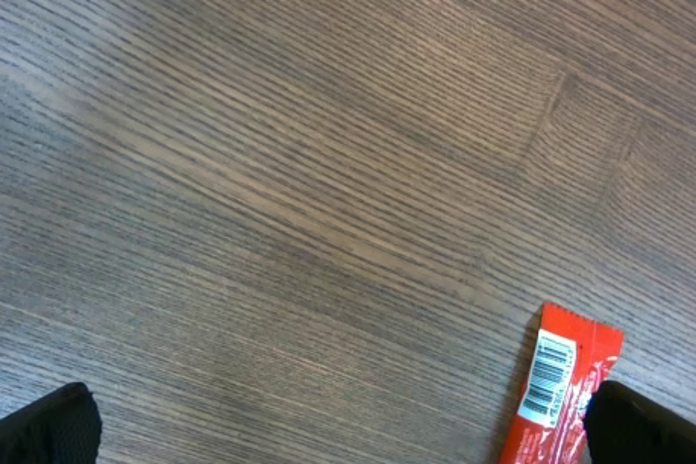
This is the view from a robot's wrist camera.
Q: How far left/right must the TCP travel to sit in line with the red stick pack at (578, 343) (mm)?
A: 87 mm right
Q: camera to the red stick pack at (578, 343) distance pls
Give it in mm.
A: 182 mm
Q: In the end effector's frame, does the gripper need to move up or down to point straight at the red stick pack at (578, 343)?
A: down
